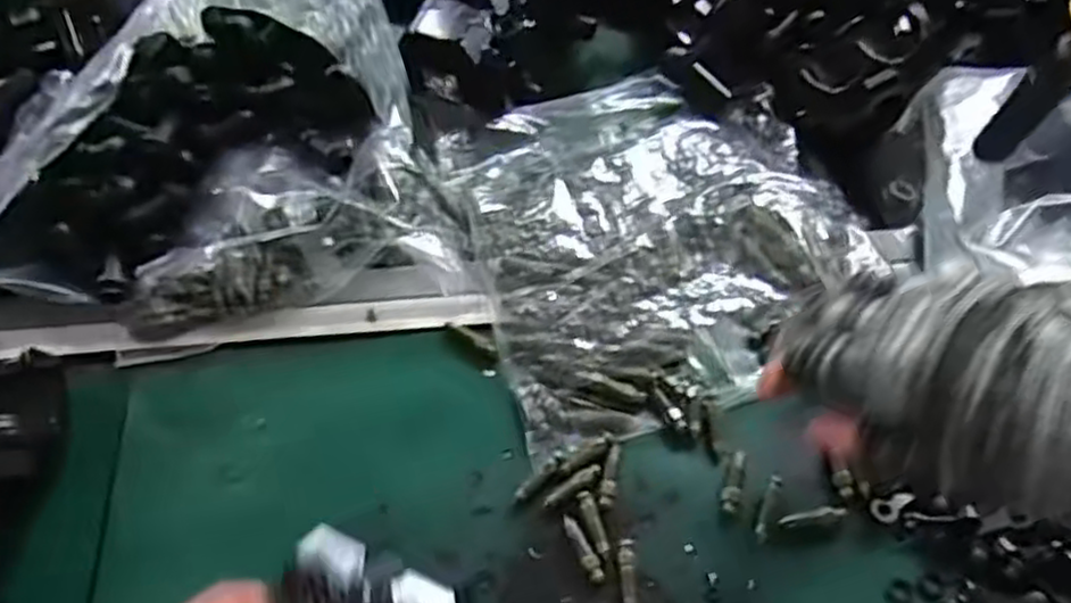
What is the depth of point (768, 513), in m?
0.341
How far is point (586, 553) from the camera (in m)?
0.336
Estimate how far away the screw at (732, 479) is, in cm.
35.0
